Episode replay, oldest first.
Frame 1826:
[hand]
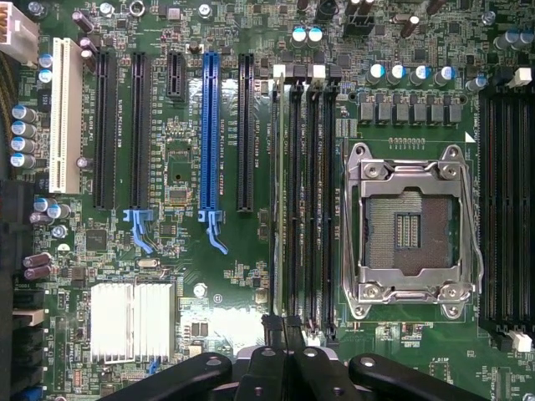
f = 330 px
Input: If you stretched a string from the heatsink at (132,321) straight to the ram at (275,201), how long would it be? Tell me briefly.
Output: roughly 10.4 cm
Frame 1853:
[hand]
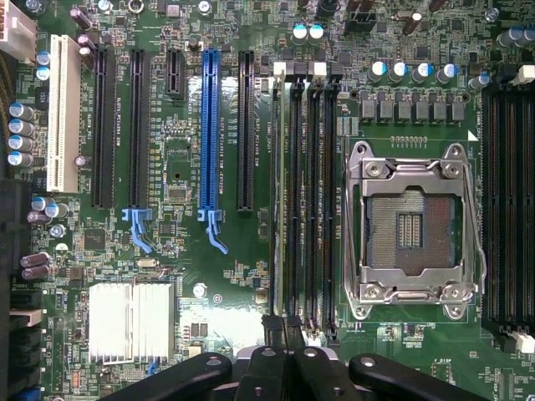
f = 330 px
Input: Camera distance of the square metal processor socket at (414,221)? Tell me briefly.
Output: About 19.0 cm from the camera.
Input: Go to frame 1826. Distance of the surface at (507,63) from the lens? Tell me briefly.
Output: Close to 19.8 cm.
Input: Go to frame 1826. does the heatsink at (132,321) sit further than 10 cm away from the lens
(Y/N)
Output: Y
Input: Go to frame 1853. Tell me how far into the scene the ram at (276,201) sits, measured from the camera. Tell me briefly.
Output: I'd say 19.1 cm.
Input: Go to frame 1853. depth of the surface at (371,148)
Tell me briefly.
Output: Depth: 19.3 cm.
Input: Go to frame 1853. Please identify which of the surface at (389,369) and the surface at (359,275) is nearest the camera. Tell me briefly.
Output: I'd say the surface at (389,369).
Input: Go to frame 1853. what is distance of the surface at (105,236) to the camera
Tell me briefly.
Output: It's 19.0 cm away.
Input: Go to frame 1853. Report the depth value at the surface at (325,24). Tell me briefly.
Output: 19.4 cm.
